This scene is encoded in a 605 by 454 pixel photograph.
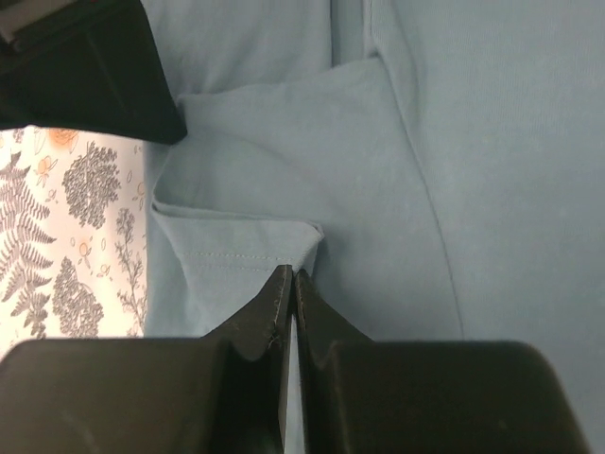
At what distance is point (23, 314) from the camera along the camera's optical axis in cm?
29.7

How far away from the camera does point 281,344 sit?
7.3cm

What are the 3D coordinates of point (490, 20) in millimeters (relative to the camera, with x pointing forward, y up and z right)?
(135, 77, 72)

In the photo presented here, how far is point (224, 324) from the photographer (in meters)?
0.087

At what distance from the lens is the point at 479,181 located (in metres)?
0.135

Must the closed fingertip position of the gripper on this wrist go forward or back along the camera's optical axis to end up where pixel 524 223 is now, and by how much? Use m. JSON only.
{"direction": "back", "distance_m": 0.021}

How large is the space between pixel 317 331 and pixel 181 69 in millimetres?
188

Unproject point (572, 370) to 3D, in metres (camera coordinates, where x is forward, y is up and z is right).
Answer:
(0.124, -0.047, 0.094)

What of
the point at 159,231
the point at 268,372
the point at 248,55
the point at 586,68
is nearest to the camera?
the point at 268,372

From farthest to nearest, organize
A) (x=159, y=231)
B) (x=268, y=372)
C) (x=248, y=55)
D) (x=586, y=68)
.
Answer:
(x=159, y=231), (x=248, y=55), (x=586, y=68), (x=268, y=372)

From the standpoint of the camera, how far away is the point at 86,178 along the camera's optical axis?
258 mm

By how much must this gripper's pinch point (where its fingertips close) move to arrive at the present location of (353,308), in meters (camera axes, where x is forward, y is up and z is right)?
(0.009, -0.015, 0.026)

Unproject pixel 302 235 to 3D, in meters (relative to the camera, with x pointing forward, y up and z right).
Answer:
(0.164, -0.002, 0.003)

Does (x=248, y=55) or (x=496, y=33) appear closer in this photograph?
(x=496, y=33)

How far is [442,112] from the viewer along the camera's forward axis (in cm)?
14.2

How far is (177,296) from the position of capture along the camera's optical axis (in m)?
0.210

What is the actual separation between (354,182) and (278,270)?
0.164 ft

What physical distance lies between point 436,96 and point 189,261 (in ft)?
0.456

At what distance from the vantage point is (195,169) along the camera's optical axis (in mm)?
205

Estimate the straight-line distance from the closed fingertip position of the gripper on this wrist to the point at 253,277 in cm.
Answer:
3.4

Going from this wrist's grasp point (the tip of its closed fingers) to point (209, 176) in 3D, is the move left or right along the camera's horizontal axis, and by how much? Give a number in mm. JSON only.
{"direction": "left", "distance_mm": 45}

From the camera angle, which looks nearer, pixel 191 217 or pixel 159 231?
pixel 191 217

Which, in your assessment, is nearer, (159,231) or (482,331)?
(482,331)

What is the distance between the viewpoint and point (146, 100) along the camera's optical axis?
0.176 m

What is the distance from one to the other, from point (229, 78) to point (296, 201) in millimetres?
81

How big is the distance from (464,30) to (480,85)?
0.074ft

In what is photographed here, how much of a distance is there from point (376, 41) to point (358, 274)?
96 millimetres
